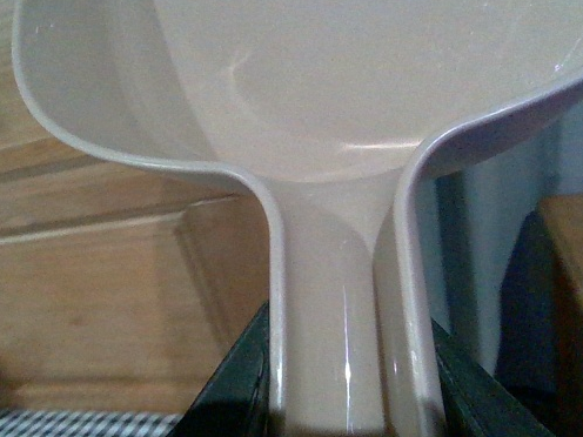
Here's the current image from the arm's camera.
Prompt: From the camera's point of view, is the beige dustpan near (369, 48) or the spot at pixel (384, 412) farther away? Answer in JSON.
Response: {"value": "beige dustpan near (369, 48)"}

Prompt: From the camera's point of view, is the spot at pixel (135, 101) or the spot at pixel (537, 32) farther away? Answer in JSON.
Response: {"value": "spot at pixel (135, 101)"}

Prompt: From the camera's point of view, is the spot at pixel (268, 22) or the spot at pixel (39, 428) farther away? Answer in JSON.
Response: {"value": "spot at pixel (39, 428)"}

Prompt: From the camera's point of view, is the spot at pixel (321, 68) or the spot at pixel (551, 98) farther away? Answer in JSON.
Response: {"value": "spot at pixel (321, 68)"}

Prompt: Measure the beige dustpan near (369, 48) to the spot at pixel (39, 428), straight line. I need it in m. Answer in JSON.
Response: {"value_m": 0.633}

